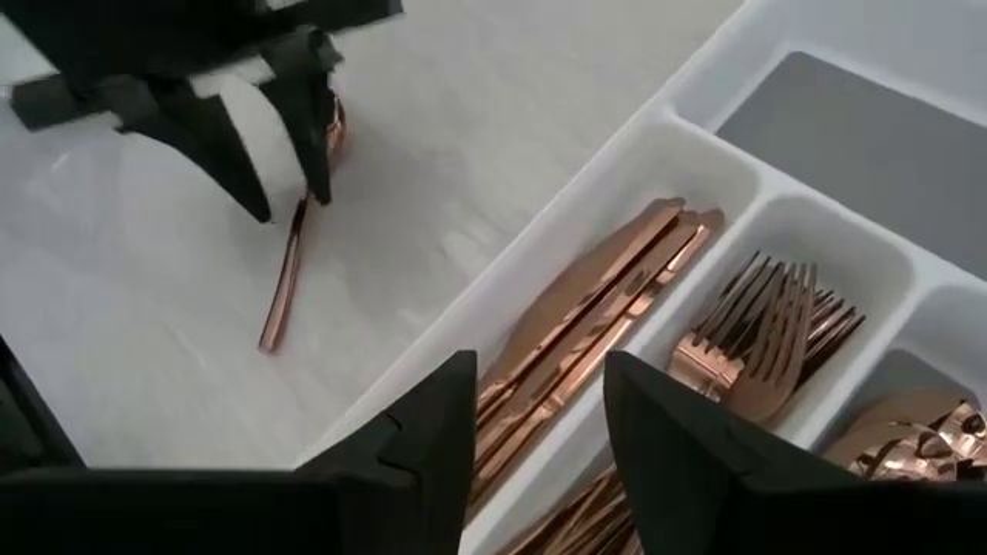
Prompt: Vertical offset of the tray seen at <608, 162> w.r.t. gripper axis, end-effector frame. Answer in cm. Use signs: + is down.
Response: -2.8

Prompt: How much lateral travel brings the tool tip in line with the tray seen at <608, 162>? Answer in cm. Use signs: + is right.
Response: 3.7

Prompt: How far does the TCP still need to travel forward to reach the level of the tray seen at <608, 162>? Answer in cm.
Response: 11.6

